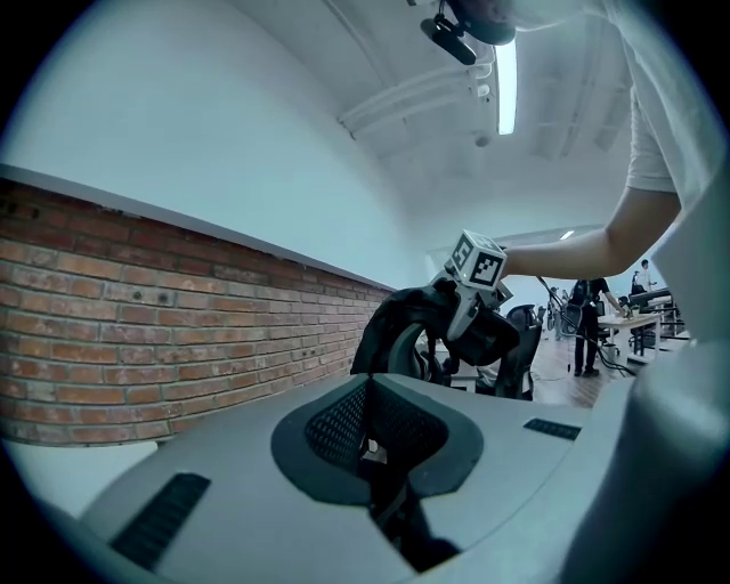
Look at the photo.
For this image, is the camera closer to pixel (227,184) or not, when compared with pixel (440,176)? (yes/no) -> Yes.
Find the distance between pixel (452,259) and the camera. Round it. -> 31 cm.
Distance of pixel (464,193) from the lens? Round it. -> 227 cm.
